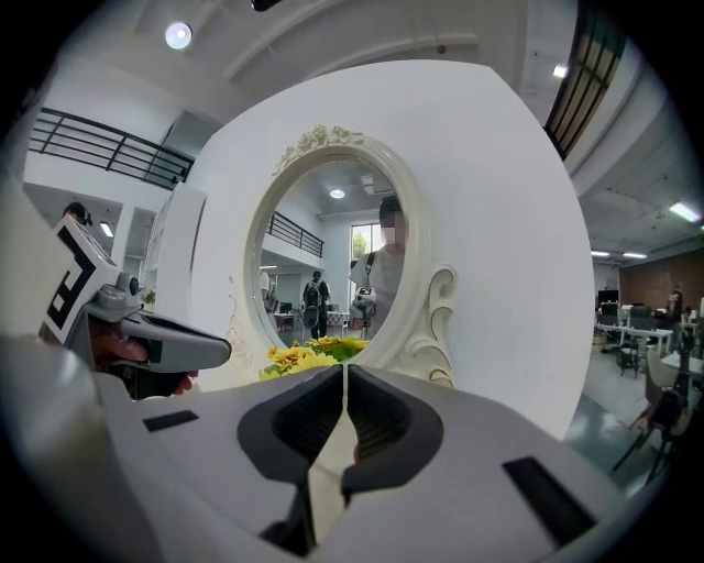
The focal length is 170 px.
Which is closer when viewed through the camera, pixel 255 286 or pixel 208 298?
pixel 255 286

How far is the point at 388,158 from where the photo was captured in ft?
0.994

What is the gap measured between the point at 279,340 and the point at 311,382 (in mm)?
405

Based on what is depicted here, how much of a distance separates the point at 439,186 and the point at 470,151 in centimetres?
12.9

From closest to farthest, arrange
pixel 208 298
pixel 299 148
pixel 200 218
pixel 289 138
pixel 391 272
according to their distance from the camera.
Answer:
1. pixel 391 272
2. pixel 299 148
3. pixel 289 138
4. pixel 208 298
5. pixel 200 218

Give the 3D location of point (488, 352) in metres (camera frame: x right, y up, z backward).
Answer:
(0.235, -0.113, -0.221)

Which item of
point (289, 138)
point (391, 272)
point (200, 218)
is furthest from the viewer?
point (200, 218)

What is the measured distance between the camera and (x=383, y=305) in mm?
314

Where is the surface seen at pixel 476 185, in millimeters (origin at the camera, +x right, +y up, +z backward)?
(246, 193, -246)

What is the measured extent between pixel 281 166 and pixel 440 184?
44.9 cm

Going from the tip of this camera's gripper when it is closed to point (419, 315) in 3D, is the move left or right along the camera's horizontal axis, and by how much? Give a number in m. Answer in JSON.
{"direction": "right", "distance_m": 0.125}

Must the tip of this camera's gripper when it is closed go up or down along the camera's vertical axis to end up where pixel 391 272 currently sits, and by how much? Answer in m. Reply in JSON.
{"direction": "up", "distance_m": 0.078}

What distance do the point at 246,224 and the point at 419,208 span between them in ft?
1.635

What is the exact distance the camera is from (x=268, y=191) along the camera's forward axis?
45.2cm

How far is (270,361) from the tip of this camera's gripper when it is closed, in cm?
36.8

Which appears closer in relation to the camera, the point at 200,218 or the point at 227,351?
the point at 227,351

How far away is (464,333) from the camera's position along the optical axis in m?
0.238

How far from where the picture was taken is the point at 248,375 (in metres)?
0.436

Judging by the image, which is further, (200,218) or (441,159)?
(200,218)

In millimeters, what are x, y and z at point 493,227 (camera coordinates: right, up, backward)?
(257, 104, -233)

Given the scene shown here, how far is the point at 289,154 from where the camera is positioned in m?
0.406

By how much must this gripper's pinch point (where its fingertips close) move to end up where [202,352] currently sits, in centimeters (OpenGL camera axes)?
(-12.5, -0.8, -0.9)

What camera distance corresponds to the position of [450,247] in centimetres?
25.8

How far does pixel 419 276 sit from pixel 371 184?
0.797 ft

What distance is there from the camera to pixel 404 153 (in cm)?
29.7

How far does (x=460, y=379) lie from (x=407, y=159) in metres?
0.437

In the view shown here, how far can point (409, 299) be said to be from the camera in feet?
0.885
